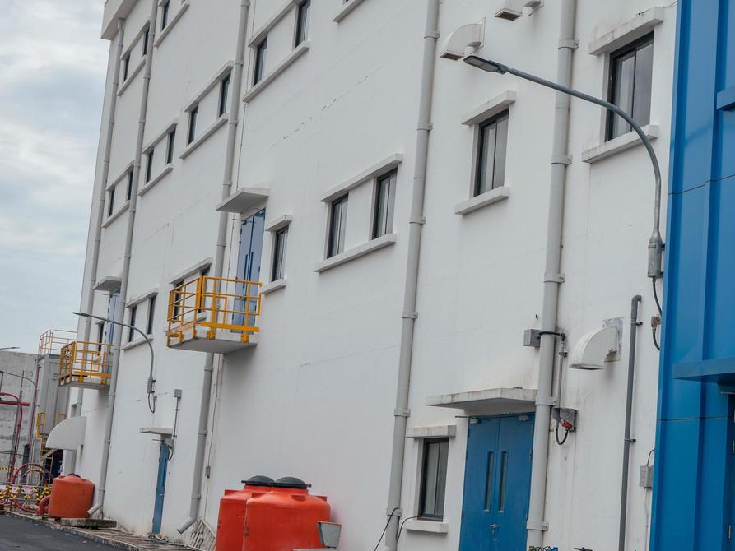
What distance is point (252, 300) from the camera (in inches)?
1005

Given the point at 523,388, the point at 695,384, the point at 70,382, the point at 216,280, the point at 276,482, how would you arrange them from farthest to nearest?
1. the point at 70,382
2. the point at 216,280
3. the point at 276,482
4. the point at 523,388
5. the point at 695,384

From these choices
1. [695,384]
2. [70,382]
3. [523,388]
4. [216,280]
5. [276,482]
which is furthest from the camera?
[70,382]

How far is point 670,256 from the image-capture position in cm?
1209

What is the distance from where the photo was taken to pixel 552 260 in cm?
1438

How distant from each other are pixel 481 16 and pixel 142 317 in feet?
65.0

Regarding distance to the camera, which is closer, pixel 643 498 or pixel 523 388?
pixel 643 498

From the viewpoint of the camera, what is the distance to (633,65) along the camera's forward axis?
45.6 feet

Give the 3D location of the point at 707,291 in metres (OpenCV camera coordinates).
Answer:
(3.12, 0.15, 11.44)

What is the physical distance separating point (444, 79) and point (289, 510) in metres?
7.04

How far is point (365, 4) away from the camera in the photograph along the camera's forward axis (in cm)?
2171

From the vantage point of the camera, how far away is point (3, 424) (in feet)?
256

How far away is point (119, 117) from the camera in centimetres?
4324

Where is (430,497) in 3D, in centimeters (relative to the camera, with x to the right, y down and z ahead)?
(87, 305, 1737)

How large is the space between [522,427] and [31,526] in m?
23.7

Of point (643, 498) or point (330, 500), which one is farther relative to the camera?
point (330, 500)

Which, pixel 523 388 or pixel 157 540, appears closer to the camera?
pixel 523 388

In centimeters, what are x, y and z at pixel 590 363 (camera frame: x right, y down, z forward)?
(231, 92, 1299)

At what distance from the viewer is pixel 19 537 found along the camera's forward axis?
29.1 metres

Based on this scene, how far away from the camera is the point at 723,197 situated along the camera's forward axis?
454 inches

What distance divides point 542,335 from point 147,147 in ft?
82.5

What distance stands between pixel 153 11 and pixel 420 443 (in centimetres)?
2513

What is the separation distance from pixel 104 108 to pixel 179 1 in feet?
37.1
